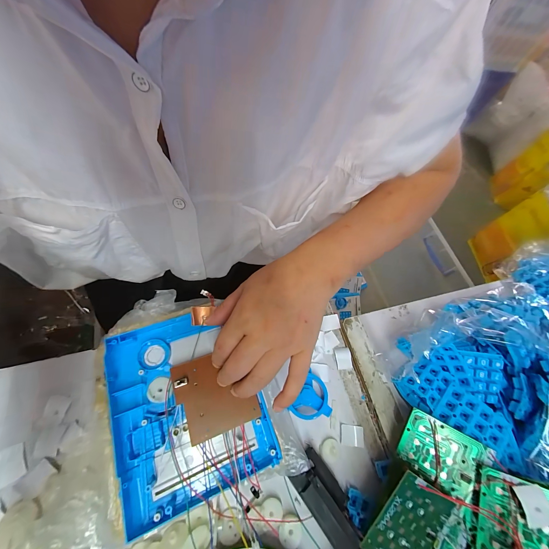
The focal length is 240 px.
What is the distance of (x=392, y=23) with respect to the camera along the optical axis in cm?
16.8

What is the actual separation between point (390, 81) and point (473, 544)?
0.416 m

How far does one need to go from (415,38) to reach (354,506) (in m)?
0.420

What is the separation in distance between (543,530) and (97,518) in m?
0.372

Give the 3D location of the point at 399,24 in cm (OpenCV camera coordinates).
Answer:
(9.0, -17.9, 16.9)

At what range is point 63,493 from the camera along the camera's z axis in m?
0.206

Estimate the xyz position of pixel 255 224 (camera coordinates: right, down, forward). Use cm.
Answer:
(-2.1, -5.4, 25.9)

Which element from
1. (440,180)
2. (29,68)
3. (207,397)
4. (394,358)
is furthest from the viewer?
(394,358)

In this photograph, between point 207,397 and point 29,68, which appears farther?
point 207,397

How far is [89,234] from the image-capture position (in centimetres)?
19.5

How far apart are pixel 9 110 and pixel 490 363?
47.7cm

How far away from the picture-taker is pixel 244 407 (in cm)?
23.4

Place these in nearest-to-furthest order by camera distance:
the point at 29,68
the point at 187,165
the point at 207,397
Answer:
the point at 29,68 → the point at 187,165 → the point at 207,397

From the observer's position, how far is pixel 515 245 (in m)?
1.108

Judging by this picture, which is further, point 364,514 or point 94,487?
point 364,514

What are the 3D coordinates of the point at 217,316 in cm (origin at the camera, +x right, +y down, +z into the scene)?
(-5.6, 4.2, 23.5)

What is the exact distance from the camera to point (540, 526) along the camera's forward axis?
197 millimetres

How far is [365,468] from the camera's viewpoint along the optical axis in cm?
26.4

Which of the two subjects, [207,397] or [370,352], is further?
[370,352]

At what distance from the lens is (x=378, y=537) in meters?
0.199

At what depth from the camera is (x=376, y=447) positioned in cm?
27.7

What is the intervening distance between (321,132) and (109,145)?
173 mm

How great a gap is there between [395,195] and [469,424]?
25.2 centimetres
